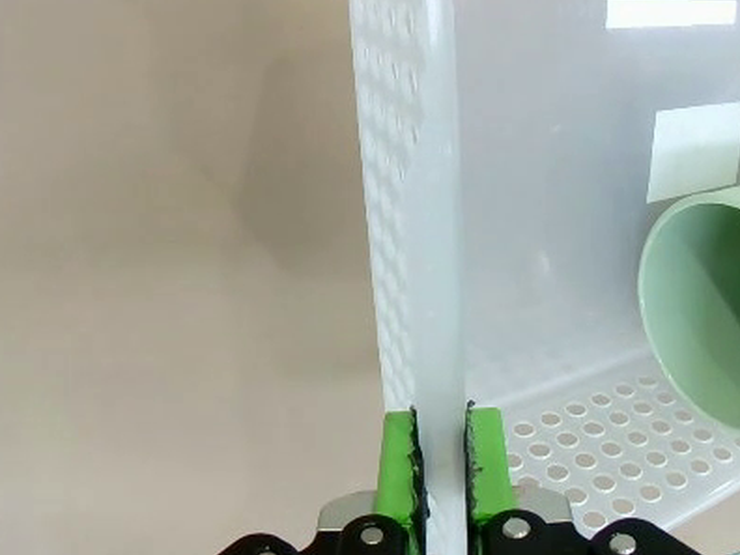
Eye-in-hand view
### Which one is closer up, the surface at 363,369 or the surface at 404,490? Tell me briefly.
The surface at 404,490 is closer.

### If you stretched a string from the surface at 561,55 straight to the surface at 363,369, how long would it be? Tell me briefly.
Somewhere around 6.0 inches.

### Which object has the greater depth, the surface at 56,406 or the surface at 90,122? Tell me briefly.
Probably the surface at 56,406.

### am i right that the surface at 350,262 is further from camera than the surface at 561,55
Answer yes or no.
Yes.

